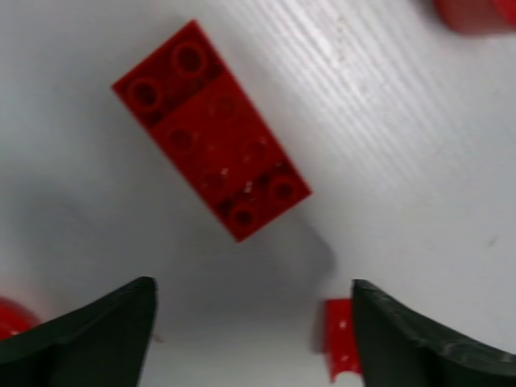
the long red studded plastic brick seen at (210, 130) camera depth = 4.7 inches
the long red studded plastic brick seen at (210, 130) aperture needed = 1.2 inches
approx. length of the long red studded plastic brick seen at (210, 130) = 2.5 inches
